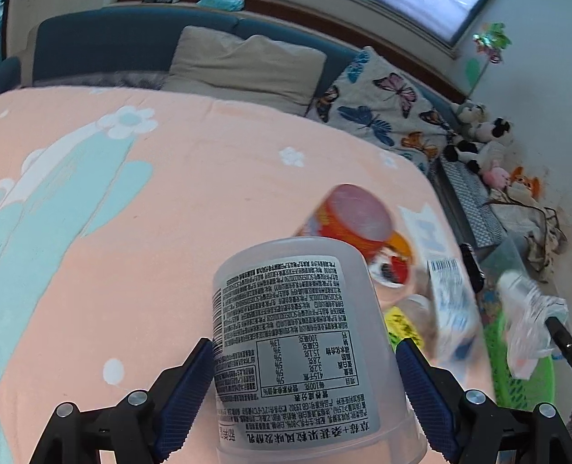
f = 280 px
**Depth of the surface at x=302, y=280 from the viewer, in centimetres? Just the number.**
10.3

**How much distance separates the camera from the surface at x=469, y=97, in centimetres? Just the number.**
126.8

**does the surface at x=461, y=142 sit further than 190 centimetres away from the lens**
No.

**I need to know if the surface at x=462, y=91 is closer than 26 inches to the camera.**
No.

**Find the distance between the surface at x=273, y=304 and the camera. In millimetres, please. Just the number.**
99

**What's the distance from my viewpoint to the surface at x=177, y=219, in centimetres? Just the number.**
28.0

